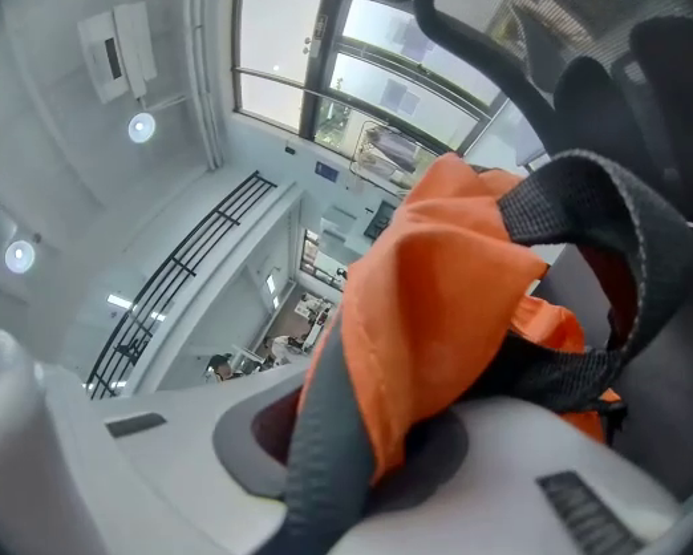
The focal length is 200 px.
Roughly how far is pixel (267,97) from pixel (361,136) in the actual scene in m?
2.15 m

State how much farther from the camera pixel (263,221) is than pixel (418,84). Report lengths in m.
1.76 m

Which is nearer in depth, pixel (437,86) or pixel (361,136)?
pixel (437,86)

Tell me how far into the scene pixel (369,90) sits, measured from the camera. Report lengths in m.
2.19 m

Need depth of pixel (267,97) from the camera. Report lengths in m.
2.76 m

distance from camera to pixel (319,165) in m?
3.42 m

